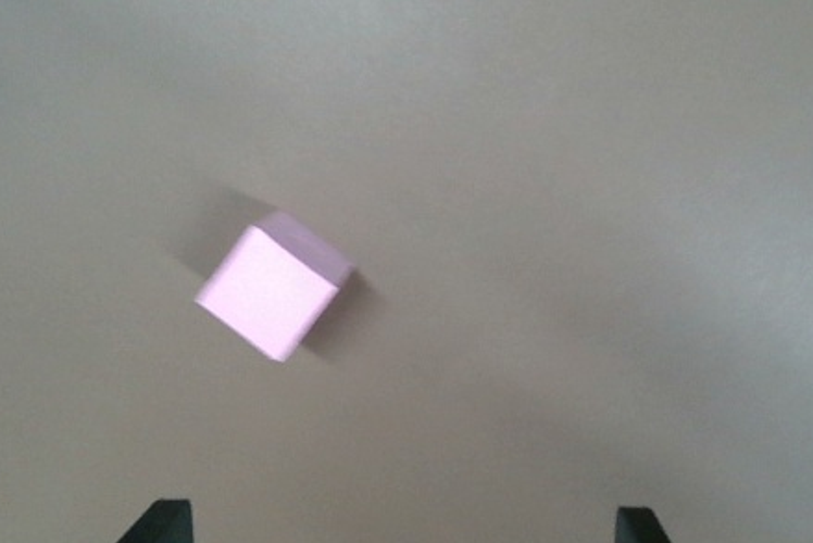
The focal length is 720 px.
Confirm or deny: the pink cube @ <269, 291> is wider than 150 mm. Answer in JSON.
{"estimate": false}
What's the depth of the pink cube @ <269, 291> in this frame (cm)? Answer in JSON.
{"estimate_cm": 42.9}
